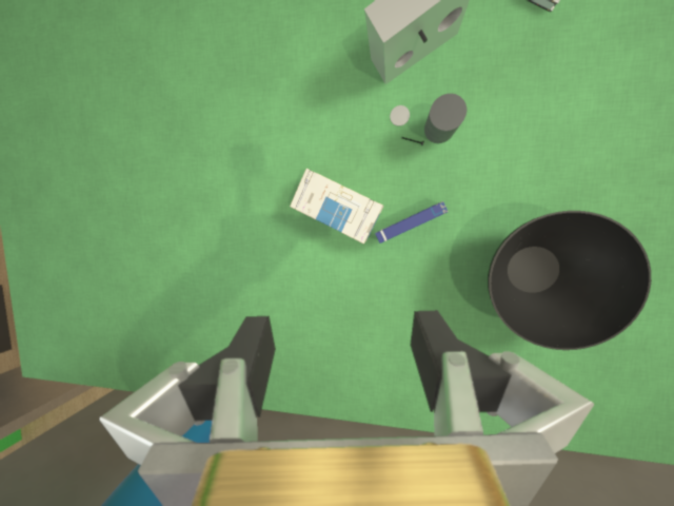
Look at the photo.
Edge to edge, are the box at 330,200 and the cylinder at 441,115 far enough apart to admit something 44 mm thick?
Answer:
Yes
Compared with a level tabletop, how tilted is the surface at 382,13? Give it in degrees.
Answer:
0 deg
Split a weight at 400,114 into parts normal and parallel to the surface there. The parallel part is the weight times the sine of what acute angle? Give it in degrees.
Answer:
0 deg
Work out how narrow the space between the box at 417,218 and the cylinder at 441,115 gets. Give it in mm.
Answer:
69 mm
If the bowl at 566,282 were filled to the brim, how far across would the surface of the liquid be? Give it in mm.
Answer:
130 mm
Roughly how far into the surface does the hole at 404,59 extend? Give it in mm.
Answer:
6 mm
